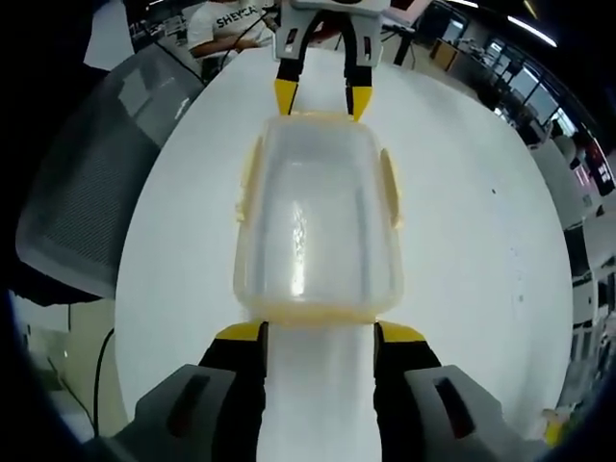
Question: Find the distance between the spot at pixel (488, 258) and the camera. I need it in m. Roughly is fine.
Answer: Depth: 0.22 m.

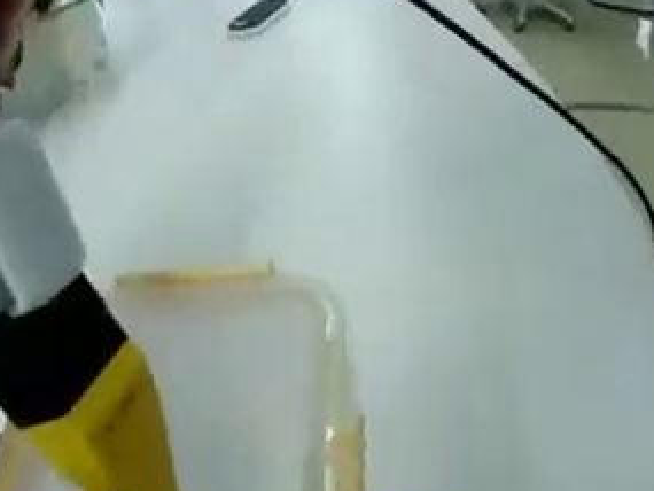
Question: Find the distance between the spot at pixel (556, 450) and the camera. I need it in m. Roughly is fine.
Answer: Depth: 0.18 m.

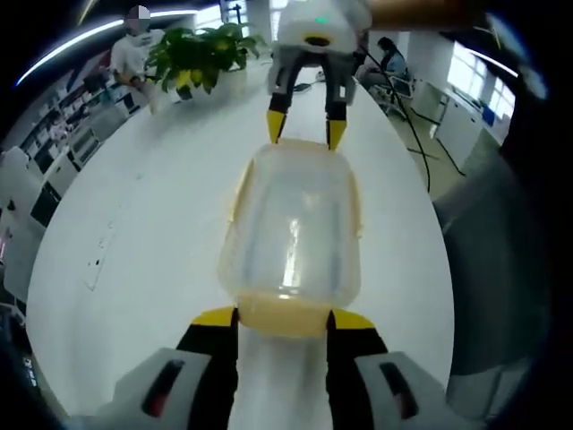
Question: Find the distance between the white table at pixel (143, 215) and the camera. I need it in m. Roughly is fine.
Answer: Depth: 0.27 m.

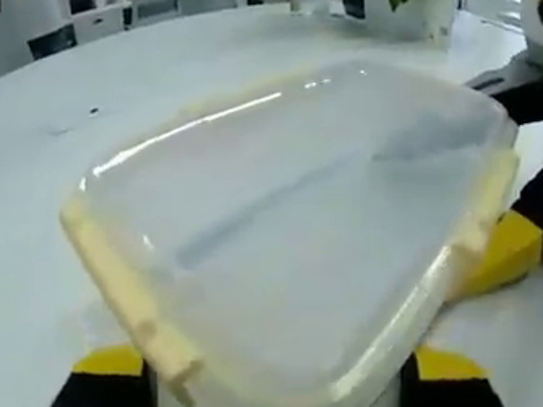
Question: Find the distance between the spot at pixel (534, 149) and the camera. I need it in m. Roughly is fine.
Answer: Depth: 0.24 m.

